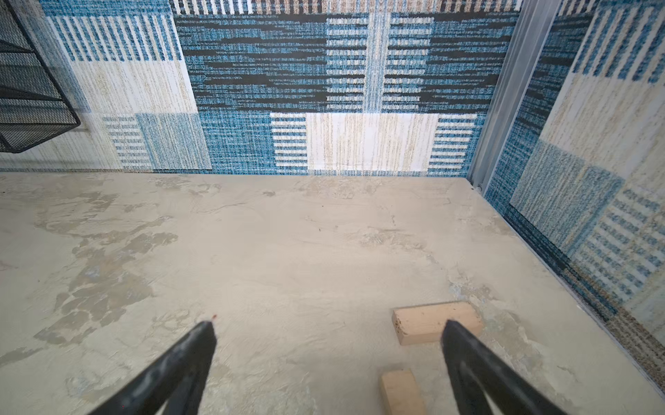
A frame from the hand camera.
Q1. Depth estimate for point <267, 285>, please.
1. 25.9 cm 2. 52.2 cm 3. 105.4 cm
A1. 1. 25.9 cm

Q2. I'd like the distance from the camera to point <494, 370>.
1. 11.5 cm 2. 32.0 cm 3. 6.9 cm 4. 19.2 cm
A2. 3. 6.9 cm

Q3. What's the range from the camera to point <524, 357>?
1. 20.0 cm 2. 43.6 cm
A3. 1. 20.0 cm

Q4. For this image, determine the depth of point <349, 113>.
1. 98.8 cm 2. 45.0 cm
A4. 2. 45.0 cm

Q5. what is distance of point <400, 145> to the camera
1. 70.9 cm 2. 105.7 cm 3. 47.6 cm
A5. 3. 47.6 cm

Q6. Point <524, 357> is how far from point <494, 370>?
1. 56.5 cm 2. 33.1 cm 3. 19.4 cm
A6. 3. 19.4 cm

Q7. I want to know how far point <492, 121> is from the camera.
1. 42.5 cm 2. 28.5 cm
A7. 1. 42.5 cm

